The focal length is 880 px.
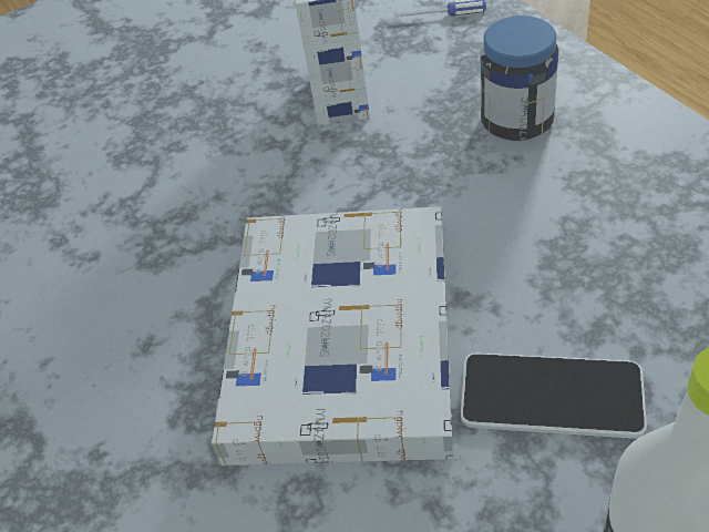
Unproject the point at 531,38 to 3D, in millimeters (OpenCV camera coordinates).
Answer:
(180, -232, 898)

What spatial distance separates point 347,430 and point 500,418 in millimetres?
130

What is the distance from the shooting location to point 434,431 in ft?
2.29

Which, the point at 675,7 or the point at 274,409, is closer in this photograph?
the point at 274,409

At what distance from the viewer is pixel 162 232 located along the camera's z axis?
93.7cm

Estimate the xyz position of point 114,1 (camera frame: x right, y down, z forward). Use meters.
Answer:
(-0.341, -0.376, 1.254)

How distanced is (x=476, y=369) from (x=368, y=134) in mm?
347

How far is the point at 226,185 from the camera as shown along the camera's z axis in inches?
38.30

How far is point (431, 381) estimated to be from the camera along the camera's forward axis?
0.73 metres

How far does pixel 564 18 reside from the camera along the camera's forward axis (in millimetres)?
2310

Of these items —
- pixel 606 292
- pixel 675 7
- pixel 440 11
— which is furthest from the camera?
pixel 675 7

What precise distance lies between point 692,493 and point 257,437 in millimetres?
366

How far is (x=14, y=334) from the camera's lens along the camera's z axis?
2.844 ft

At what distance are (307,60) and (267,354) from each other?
0.35m

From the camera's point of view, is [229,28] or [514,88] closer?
[514,88]

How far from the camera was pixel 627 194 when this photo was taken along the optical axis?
895 millimetres

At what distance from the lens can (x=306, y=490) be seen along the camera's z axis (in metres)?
0.72
